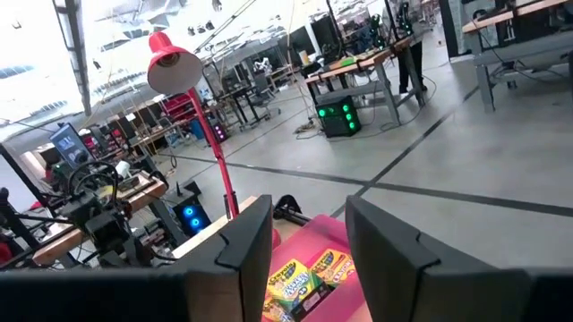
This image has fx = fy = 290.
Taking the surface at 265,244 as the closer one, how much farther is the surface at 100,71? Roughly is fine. approximately 4.5 m
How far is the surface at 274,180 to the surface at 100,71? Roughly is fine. approximately 3.5 m
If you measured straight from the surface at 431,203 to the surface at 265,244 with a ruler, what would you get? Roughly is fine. approximately 2.1 m
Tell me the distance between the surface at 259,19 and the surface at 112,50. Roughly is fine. approximately 2.6 m
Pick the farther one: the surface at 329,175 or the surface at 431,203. the surface at 329,175
